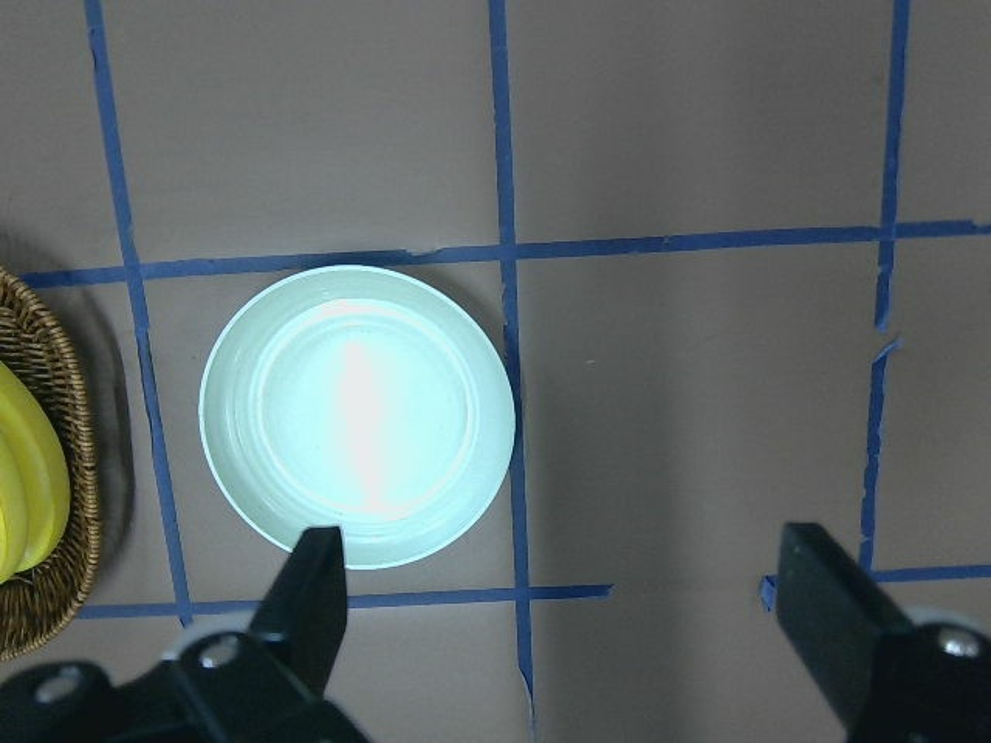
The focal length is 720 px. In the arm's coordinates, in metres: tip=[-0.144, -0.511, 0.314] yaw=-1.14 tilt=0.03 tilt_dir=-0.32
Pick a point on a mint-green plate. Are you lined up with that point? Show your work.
Mint-green plate: pixel (356, 417)
Spot straight below the gripper: (527, 339)
Error right in the image ~ -0.113 m
Error up in the image ~ -0.048 m
Image right, in the arm's axes = (cos(yaw), sin(yaw)) = (cos(-1.14), sin(-1.14)) = (0.418, -0.909)
Image up, in the arm's axes = (-sin(yaw), cos(yaw)) = (0.909, 0.418)
Move = error right * image right + error up * image up = -0.113 * (0.418, -0.909) + (-0.048) * (0.909, 0.418) = (-0.091, 0.083) m
Target = tip + move = (-0.144, -0.511) + (-0.091, 0.083) = (-0.235, -0.428) m
Distance to move = sqrt((-0.091)**2 + 0.083**2) = 0.123 m
Lined up (within 0.02 m)? 0.123 >= 0.02, so no
